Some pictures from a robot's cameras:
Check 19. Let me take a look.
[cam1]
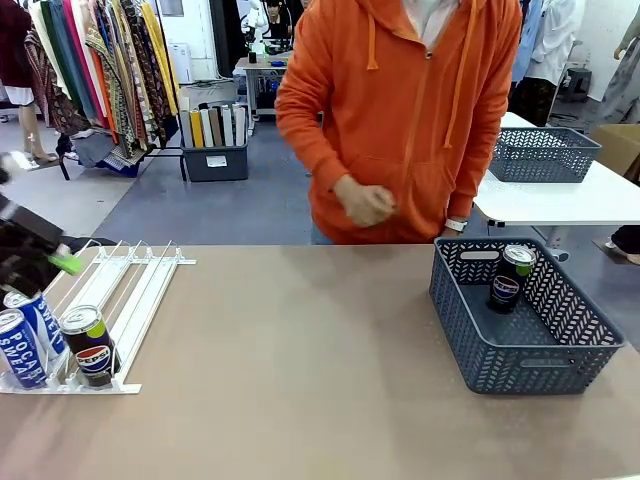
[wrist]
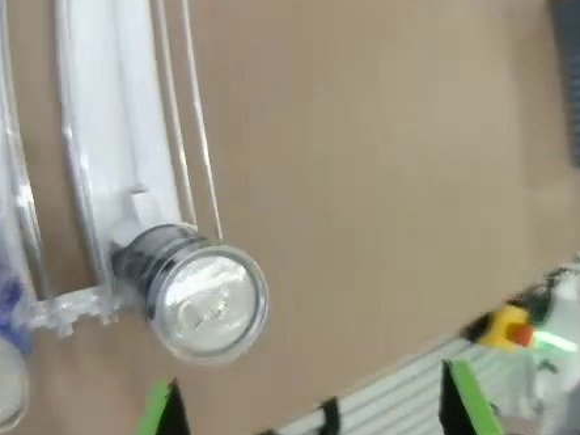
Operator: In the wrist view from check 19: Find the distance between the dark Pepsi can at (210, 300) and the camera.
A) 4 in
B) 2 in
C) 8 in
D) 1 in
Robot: C) 8 in
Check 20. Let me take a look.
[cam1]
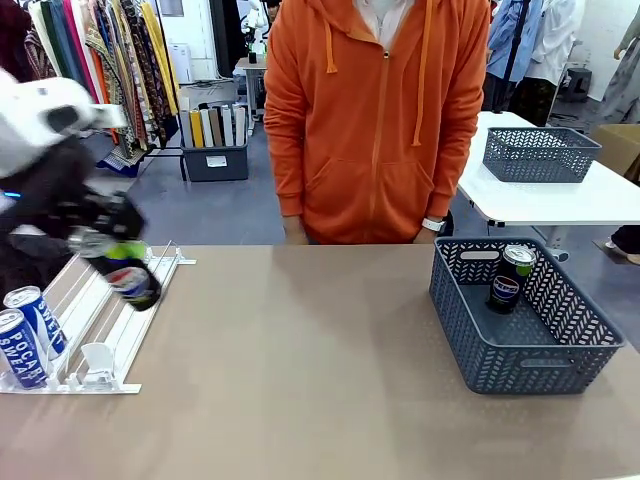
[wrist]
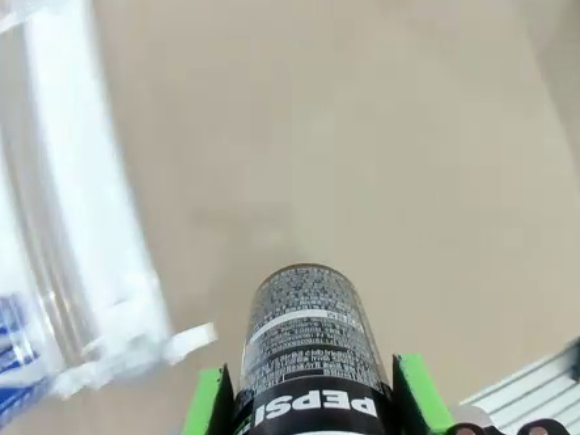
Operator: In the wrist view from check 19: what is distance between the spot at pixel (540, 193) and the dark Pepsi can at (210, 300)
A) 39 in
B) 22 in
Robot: B) 22 in
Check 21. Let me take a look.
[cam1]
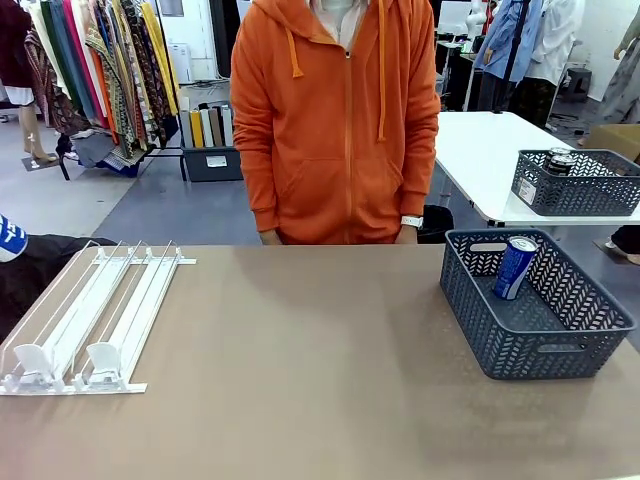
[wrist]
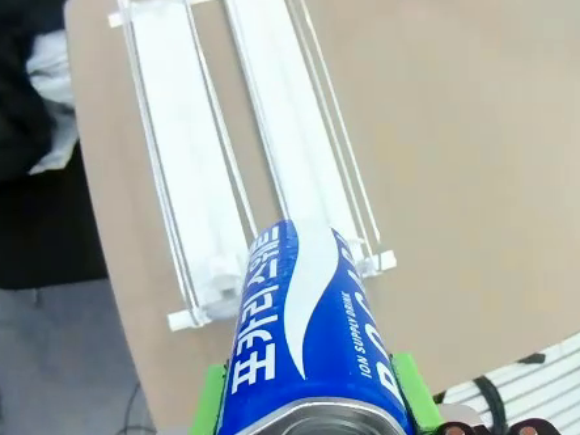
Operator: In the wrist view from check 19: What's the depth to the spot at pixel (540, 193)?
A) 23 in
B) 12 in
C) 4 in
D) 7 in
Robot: A) 23 in
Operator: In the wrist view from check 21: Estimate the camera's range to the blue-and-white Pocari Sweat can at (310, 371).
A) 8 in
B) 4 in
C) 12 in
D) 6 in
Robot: B) 4 in
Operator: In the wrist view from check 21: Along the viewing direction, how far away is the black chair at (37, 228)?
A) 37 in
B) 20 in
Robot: A) 37 in
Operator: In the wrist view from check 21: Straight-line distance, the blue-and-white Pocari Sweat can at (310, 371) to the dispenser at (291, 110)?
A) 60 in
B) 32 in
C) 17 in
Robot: C) 17 in
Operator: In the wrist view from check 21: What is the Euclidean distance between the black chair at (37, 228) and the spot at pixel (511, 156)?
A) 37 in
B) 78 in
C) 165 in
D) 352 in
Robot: A) 37 in
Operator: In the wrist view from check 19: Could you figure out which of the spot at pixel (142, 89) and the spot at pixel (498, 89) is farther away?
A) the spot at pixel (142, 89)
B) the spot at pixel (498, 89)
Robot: B) the spot at pixel (498, 89)
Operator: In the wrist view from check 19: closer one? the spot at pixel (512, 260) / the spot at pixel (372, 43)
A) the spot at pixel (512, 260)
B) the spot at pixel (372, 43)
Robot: B) the spot at pixel (372, 43)
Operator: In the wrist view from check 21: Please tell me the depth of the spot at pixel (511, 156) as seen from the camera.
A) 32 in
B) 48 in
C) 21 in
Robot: C) 21 in
